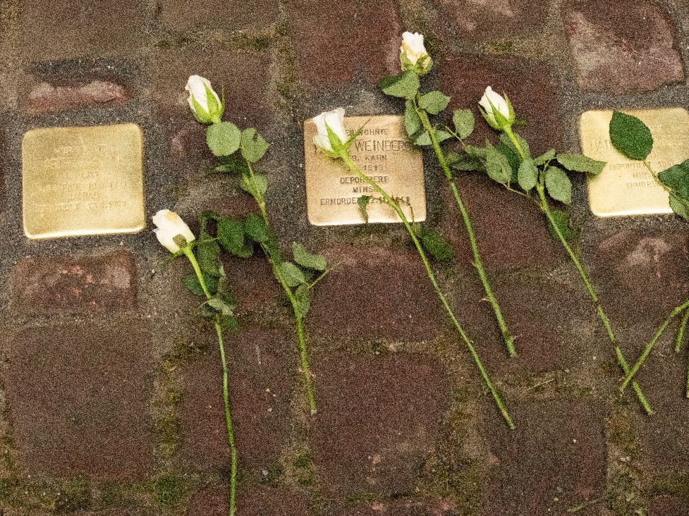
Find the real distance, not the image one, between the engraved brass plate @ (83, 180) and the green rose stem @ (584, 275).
0.416 m.
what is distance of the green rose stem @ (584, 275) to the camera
0.940 m.
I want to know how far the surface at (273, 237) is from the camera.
0.951 m.
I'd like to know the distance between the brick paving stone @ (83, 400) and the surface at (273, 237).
0.201 m.
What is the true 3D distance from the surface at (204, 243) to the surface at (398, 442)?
0.222 m.
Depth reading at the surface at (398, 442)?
0.936 m.
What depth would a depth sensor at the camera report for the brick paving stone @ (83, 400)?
0.937 m.
